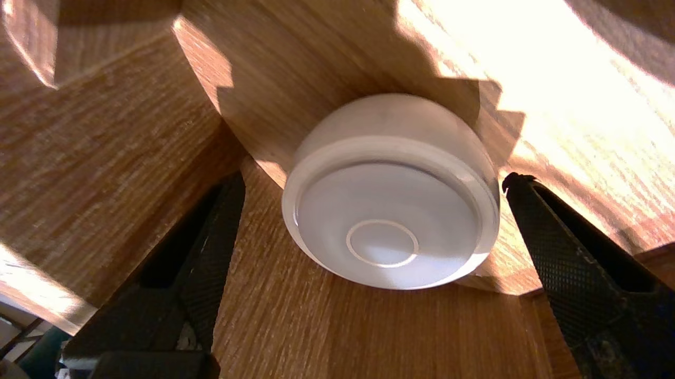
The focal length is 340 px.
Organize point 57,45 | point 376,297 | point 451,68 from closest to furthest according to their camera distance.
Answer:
point 57,45 < point 451,68 < point 376,297

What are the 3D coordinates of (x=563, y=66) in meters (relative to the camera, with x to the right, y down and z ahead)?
(0.084, -0.047, 0.126)

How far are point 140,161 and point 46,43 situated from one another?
0.153 ft

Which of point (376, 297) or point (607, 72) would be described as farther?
point (376, 297)

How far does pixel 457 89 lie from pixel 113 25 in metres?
0.130

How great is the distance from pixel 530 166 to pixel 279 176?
0.128 metres

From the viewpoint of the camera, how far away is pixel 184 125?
6.01 inches

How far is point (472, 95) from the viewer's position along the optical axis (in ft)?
0.460

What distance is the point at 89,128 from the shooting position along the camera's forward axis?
0.115 m

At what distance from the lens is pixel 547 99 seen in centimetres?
13.5

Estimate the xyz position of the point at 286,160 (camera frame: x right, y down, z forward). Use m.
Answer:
(-0.029, -0.017, 0.185)

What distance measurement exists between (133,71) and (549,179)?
0.187 metres

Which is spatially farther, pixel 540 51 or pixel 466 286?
pixel 466 286

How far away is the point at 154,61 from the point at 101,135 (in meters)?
0.042

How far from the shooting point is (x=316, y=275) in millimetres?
186

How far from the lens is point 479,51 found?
0.128 meters

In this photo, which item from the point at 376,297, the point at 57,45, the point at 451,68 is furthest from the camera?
the point at 376,297

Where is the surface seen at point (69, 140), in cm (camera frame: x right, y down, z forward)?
(-8.8, -1.7, 10.9)

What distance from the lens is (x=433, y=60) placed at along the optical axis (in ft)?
0.442

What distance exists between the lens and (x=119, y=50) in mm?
125

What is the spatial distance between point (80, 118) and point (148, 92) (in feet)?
0.102

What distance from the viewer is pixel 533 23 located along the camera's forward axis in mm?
118

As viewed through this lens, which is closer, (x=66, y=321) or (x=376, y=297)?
(x=66, y=321)
